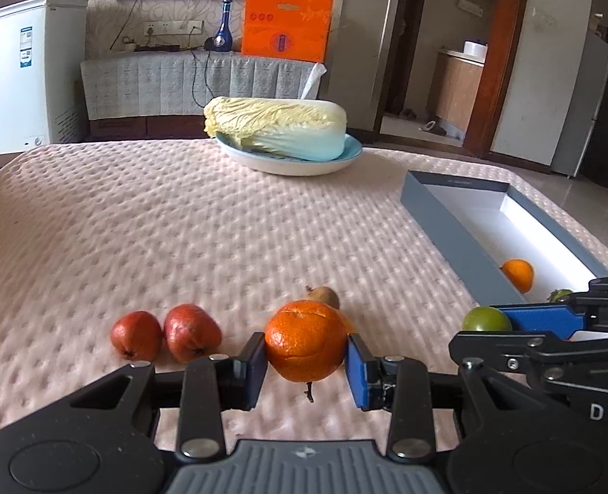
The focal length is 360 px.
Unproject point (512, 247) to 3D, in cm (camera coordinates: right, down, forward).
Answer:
(24.4, -0.1, 36.9)

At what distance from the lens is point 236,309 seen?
0.243 m

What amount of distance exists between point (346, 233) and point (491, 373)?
0.266m

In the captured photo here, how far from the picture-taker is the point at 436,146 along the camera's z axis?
2.627 metres

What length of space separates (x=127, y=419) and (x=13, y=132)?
6.354 ft

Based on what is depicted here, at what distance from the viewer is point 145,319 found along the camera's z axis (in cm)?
19.0

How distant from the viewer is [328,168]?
0.436 m

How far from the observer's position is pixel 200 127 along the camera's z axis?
5.565 ft

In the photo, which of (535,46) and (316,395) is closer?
(316,395)

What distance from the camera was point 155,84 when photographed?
1.528 meters

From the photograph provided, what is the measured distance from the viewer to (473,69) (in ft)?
8.759

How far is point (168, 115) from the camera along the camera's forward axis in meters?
1.630

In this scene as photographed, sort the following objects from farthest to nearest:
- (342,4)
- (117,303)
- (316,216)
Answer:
1. (342,4)
2. (316,216)
3. (117,303)

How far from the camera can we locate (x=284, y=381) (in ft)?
0.650

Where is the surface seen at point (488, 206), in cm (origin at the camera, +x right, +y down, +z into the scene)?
(25.5, -5.8, 44.7)

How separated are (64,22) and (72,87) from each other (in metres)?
0.379

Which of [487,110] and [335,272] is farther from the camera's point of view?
[487,110]

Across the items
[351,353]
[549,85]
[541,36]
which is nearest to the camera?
[351,353]

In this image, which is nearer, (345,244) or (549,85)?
(345,244)

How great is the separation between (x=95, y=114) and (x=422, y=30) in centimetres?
306.8

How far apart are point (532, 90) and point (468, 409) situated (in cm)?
311.1

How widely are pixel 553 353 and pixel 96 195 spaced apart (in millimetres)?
421

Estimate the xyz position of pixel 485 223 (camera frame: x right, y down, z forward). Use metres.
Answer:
(0.226, -0.031, 0.405)
